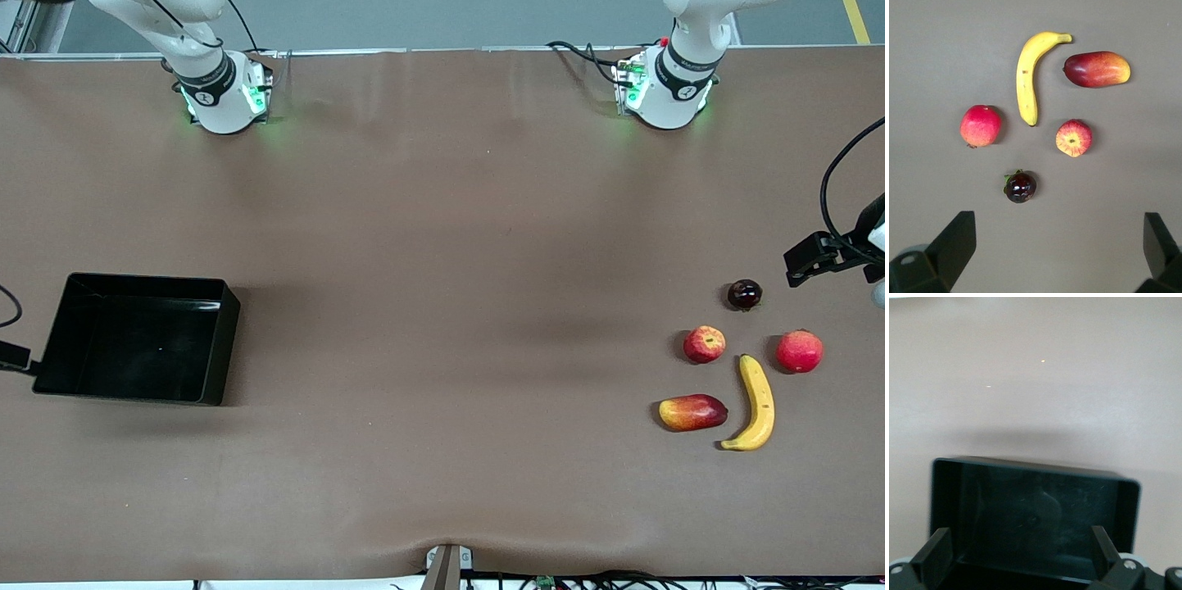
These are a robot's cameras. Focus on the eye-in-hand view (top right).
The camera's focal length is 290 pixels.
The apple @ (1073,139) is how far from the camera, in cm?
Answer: That's 52.2 centimetres.
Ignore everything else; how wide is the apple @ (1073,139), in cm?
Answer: I'd estimate 6.7 centimetres.
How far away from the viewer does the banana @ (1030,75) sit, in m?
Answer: It's roughly 0.543 metres from the lens.
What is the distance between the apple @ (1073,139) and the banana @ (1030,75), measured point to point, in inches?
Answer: That's roughly 5.7 inches.
